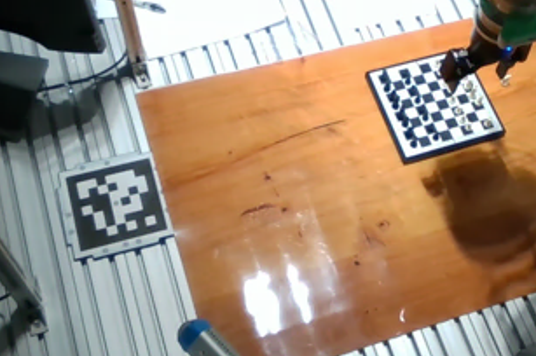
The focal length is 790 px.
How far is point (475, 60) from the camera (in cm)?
124.9
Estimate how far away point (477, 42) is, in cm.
121.2
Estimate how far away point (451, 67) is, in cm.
124.5
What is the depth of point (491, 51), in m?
1.20
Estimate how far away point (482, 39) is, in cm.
119.6
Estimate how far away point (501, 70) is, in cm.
133.4
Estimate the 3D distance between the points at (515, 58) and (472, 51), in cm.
10.3
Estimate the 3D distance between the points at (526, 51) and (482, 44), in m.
0.11
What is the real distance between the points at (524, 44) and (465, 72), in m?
0.10
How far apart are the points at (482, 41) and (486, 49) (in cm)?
1.6
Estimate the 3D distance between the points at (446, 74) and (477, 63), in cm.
5.3
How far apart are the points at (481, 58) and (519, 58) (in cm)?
9.0
